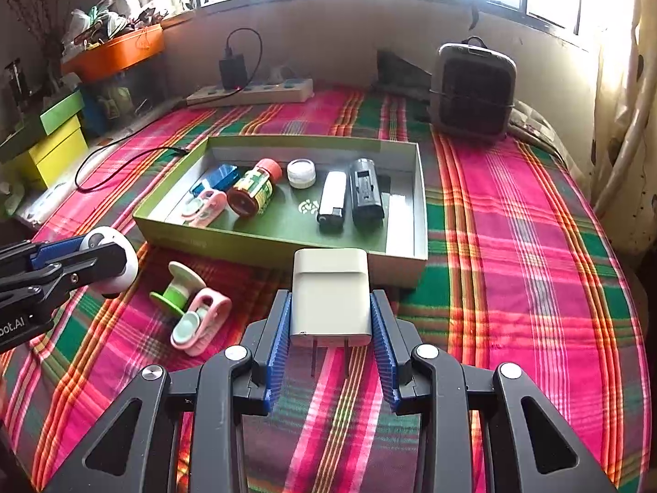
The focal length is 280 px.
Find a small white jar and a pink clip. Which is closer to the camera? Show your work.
Small white jar: pixel (302, 173), depth ≈ 26.9 cm
Pink clip: pixel (201, 324), depth ≈ 16.0 cm
Depths: 16.0 < 26.9
Closer: pink clip
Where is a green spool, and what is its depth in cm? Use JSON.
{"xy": [177, 289], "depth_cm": 17.4}
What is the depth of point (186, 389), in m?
0.065
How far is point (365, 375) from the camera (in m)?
0.153
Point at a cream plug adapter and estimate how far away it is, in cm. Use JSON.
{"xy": [330, 295], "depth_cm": 11.2}
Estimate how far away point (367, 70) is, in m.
0.502
